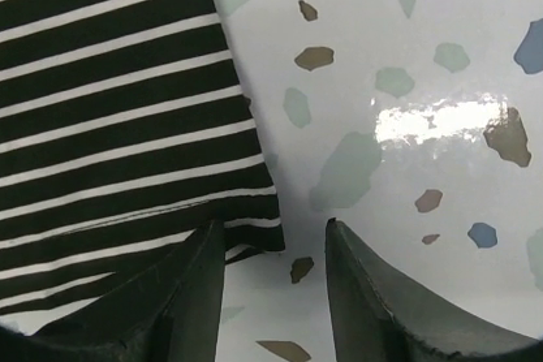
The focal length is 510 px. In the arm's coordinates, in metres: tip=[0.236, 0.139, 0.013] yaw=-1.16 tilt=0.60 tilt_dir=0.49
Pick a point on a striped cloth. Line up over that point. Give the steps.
Striped cloth: at (52, 124)
Spot straight below the gripper: (274, 228)
Offset right in the picture: about -0.064 m
Offset up in the picture: about 0.031 m
Picture right, in the arm's axes = (cos(yaw), sin(yaw)) = (cos(-1.16), sin(-1.16)) = (0.399, -0.917)
Picture up, in the arm's axes = (-sin(yaw), cos(yaw)) = (0.917, 0.399)
Move = offset right * picture right + offset up * picture up = -0.064 * (0.399, -0.917) + 0.031 * (0.917, 0.399) = (0.003, 0.071) m
Goal = tip + move = (0.236, 0.139) + (0.003, 0.071) = (0.239, 0.210) m
Length of the move = sqrt(0.003^2 + 0.071^2) = 0.071 m
Already lined up (within 0.02 m)? 0.071 >= 0.02, so no
